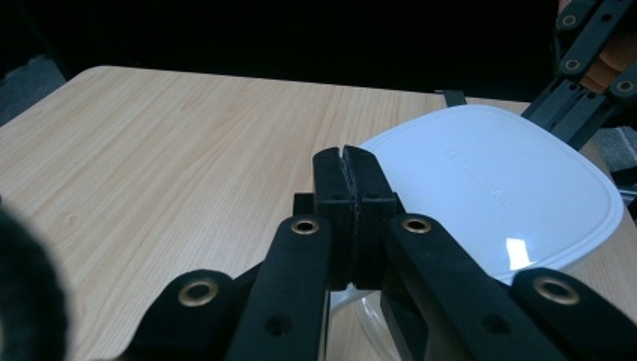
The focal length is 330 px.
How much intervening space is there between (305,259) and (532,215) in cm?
7.6

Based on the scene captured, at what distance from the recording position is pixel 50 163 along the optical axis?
1.031 feet

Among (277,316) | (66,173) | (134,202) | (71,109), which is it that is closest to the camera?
(277,316)

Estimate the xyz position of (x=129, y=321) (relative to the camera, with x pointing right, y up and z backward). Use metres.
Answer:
(-0.120, -0.089, -0.206)

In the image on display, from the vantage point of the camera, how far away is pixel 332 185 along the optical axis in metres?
0.09

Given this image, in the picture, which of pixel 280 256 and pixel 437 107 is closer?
pixel 280 256

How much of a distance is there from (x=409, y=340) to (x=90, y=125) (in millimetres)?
404

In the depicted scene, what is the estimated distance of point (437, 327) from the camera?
0.176ft

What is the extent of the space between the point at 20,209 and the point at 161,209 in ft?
0.41

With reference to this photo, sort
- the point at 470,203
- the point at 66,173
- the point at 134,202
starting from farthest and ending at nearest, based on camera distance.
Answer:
the point at 66,173
the point at 134,202
the point at 470,203

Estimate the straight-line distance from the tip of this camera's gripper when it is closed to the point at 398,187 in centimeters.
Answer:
2.0

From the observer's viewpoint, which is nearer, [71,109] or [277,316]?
[277,316]

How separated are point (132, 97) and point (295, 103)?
0.20m

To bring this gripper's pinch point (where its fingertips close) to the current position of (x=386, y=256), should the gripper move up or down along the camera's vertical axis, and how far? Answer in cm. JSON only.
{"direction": "down", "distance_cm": 1.7}

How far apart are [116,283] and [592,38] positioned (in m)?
0.32

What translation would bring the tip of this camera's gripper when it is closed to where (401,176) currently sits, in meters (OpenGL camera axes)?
(0.021, 0.003, -0.009)

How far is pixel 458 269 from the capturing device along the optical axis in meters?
0.06

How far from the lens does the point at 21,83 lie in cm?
153.5

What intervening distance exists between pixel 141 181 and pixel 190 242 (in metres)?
0.09

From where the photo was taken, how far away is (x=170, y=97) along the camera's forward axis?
0.39 metres

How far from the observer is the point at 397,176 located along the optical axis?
12.1 centimetres

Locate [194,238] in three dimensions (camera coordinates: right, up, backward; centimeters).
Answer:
(-9.4, -4.4, -24.7)

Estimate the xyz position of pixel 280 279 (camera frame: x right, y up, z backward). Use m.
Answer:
(-0.007, -0.018, -0.061)

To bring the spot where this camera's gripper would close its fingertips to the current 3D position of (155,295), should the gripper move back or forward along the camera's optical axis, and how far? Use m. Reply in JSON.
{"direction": "forward", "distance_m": 0.106}

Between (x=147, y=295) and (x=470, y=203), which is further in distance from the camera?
(x=147, y=295)

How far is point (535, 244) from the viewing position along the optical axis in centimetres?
9.4

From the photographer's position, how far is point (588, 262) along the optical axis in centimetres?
21.9
